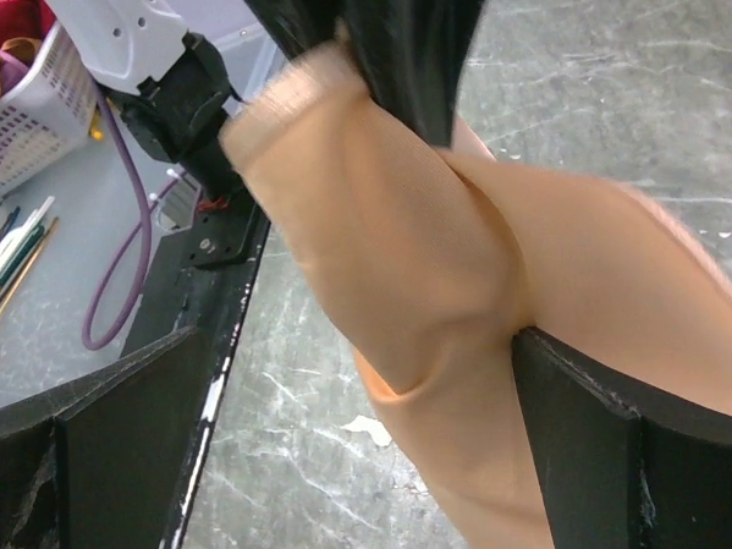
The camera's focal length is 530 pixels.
**Given 20 centimeters, is point (119, 538) nearer the camera than that?**
yes

**What is the depth value of point (168, 217)?**
Point (168, 217) sits about 53.8 centimeters away.

**I want to know how far point (494, 477) is from the camera.**
It's about 15.0 centimeters away.

**What is the depth value of point (692, 460)?**
The camera is 6.4 centimeters from point (692, 460).

**Order point (427, 465) and point (302, 312) by distance to the camera: which is closest?**
Point (427, 465) is nearer the lens.

**Where along the depth axis is point (340, 16), counting from the camera?**
The depth is 10.1 centimeters.

